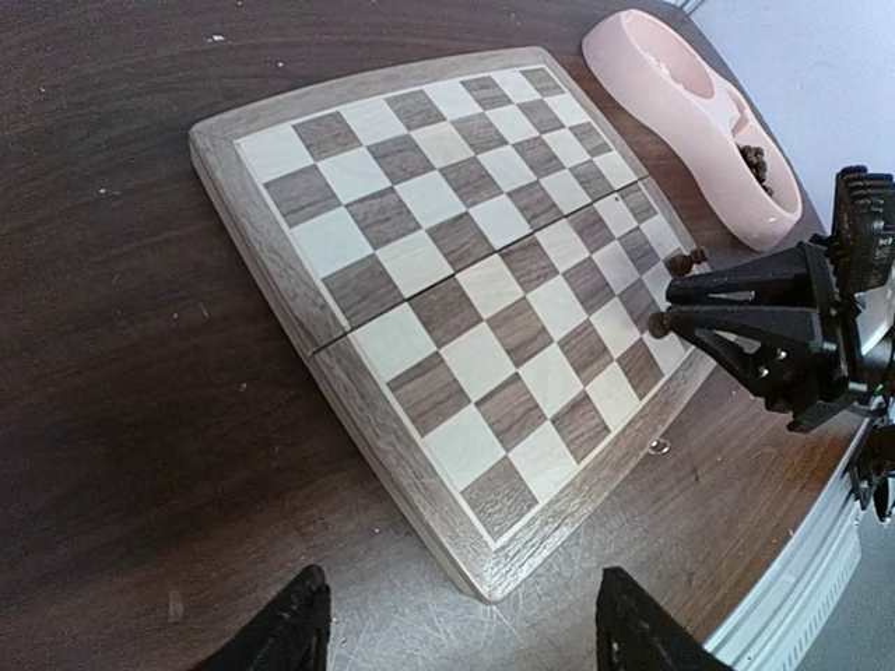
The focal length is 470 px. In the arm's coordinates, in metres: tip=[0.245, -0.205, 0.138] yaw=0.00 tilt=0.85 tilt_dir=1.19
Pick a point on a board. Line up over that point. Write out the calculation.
Board: at (452, 234)
Going straight down, the gripper lands at: (359, 547)
Gap right in the image ≈ 0.034 m
Gap up in the image ≈ 0.158 m
Image right, in the arm's axes = (cos(yaw), sin(yaw)) = (cos(0.00), sin(0.00)) = (1.000, 0.000)
Image up, in the arm's axes = (-sin(yaw), cos(yaw)) = (0.000, 1.000)
Move = gap right × image right + gap up × image up = 0.034 × (1.000, 0.000) + 0.158 × (0.000, 1.000) = (0.034, 0.158) m
Goal = tip + move = (0.245, -0.205) + (0.034, 0.158) = (0.279, -0.047) m
Length of the move = √(0.034² + 0.158²) = 0.162 m
Lined up already (within 0.02 m)? 0.162 ≥ 0.02, so no
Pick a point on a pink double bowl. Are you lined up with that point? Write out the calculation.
Pink double bowl: at (641, 62)
Going straight down, the gripper lands at: (359, 547)
Gap right in the image ≈ 0.208 m
Gap up in the image ≈ 0.393 m
Image right, in the arm's axes = (cos(yaw), sin(yaw)) = (cos(0.00), sin(0.00)) = (1.000, 0.000)
Image up, in the arm's axes = (-sin(yaw), cos(yaw)) = (0.000, 1.000)
Move = gap right × image right + gap up × image up = 0.208 × (1.000, 0.000) + 0.393 × (0.000, 1.000) = (0.208, 0.393) m
Goal = tip + move = (0.245, -0.205) + (0.208, 0.393) = (0.453, 0.188) m
Length of the move = √(0.208² + 0.393²) = 0.445 m
Lined up (within 0.02 m)? 0.445 ≥ 0.02, so no
